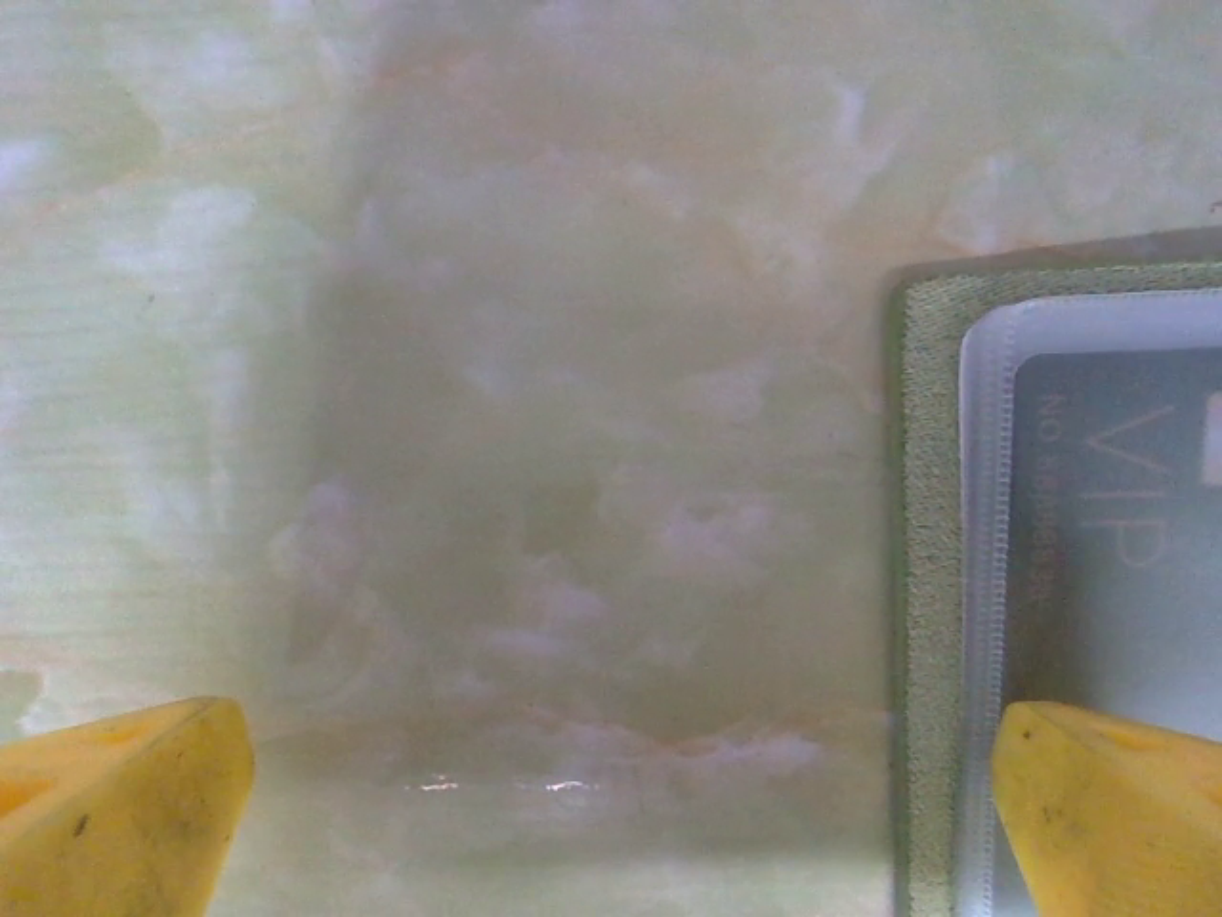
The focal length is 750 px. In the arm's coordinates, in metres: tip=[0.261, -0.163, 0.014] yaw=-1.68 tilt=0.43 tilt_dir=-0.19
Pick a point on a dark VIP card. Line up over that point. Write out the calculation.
Dark VIP card: pixel (1114, 564)
Where the gripper would land: (618, 683)
Offset right in the picture: about 0.065 m
Offset up in the picture: about 0.017 m
Picture right, in the arm's axes = (cos(yaw), sin(yaw)) = (cos(-1.68), sin(-1.68)) = (-0.109, -0.994)
Picture up, in the arm's axes = (-sin(yaw), cos(yaw)) = (0.994, -0.109)
Move = offset right * picture right + offset up * picture up = 0.065 * (-0.109, -0.994) + 0.017 * (0.994, -0.109) = (0.010, -0.066) m
Goal = tip + move = (0.261, -0.163) + (0.010, -0.066) = (0.271, -0.229) m
Length of the move = sqrt(0.010^2 + (-0.066)^2) = 0.067 m
Already lined up (within 0.02 m)? 0.067 >= 0.02, so no
